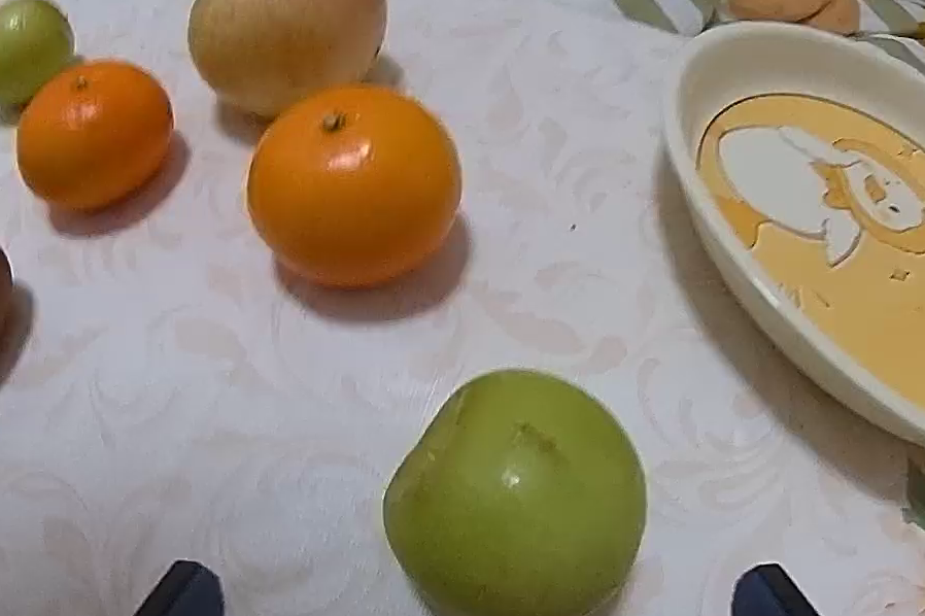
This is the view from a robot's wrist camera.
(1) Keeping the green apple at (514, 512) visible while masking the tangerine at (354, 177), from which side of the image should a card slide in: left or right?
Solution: left
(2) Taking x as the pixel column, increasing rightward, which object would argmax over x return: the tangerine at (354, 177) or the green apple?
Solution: the green apple
